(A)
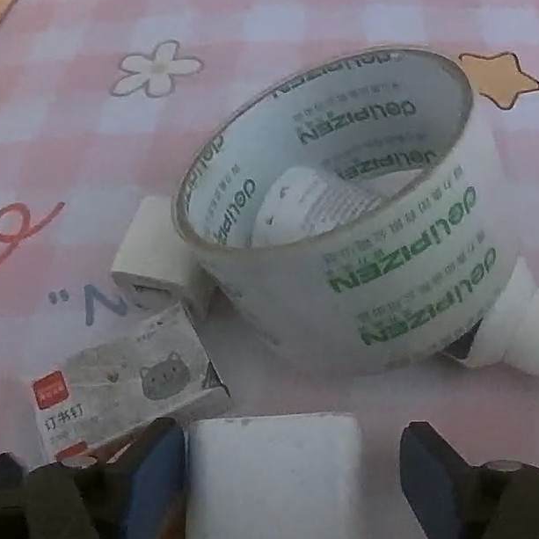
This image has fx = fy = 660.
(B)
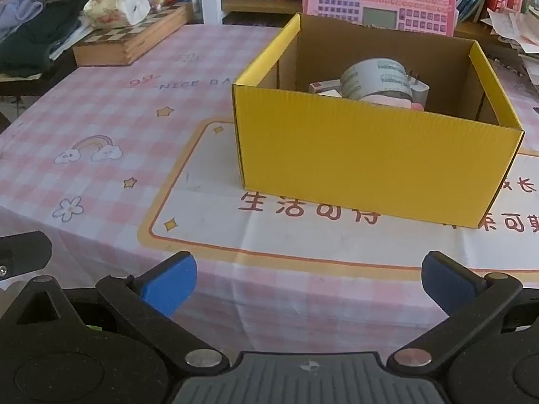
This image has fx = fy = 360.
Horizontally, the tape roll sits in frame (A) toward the right.
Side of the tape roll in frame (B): right.
